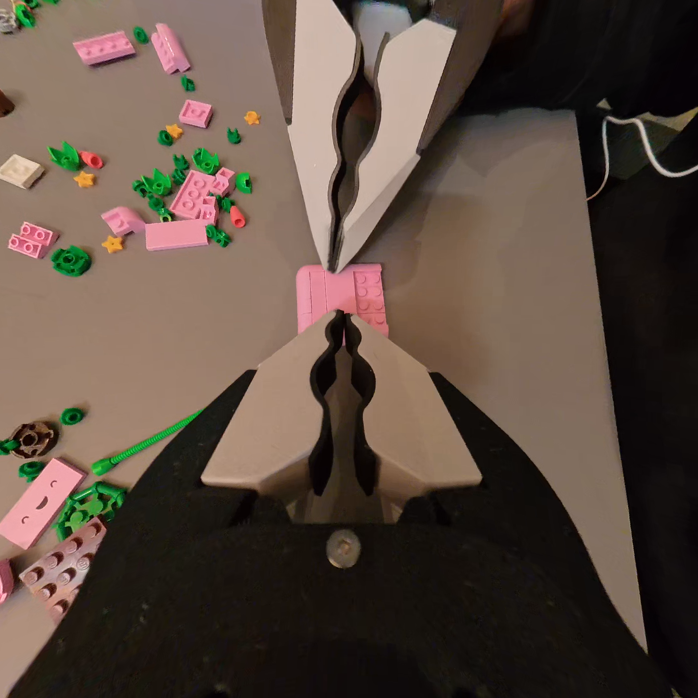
**Give the range difference of the grey bench seen at (x=491, y=264) relative to the spot at (x=100, y=518). Round it.**
6 centimeters

**I want to know how far the pink built-up block seen at (x=340, y=292) is from the grey bench seen at (x=491, y=264). Round it.**
10 centimeters

**Distance from the spot at (x=606, y=504) to the grey table seen at (x=472, y=302)? Round it.**
13 centimeters

**Need depth of the grey table seen at (x=472, y=302) from the camera. Round it.**
18 centimeters

**The spot at (x=53, y=510) and the spot at (x=100, y=518): distance? Round it.**
2 centimeters

**Camera-to-pink built-up block seen at (x=340, y=292) range? Round it.**
16 centimeters

**What depth would a depth sensor at the camera report for the spot at (x=606, y=504)? Round it.**
15 centimeters

**Report the depth value at the spot at (x=45, y=619). Round it.**
12 centimeters

